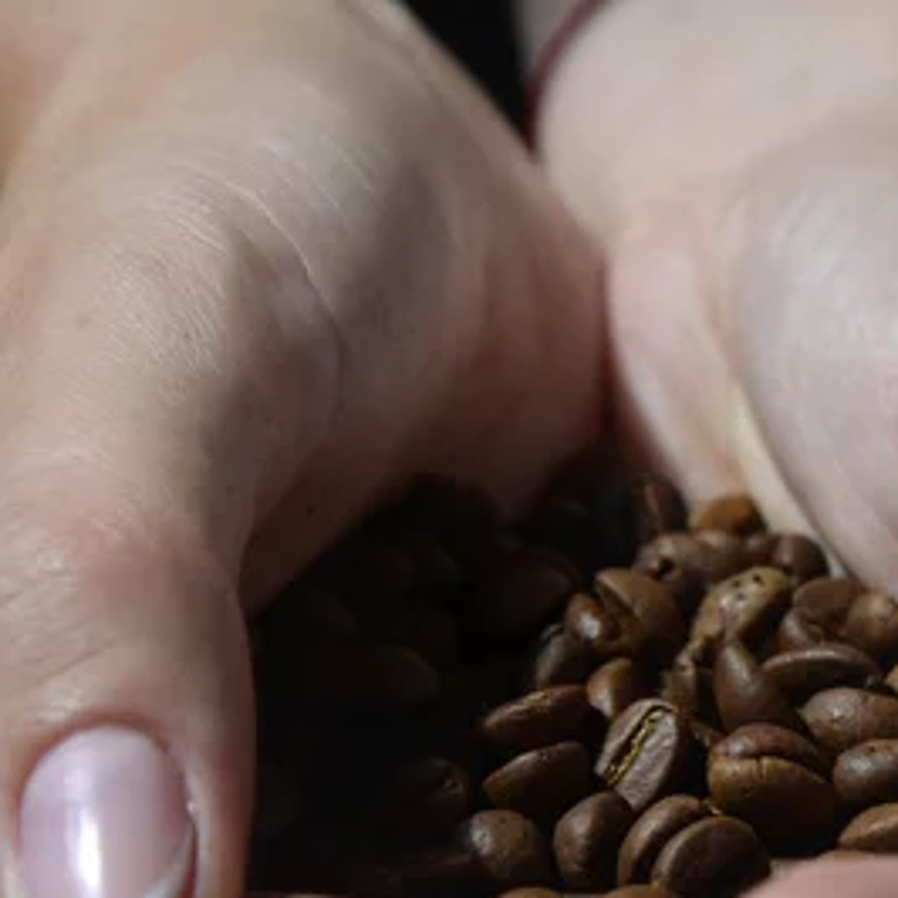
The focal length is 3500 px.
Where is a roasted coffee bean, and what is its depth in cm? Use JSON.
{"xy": [369, 680], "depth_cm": 25.7}
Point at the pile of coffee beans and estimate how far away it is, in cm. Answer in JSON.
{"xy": [632, 717], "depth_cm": 25.7}
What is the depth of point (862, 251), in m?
0.28
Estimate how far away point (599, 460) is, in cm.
30.8
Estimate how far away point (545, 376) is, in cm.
30.8
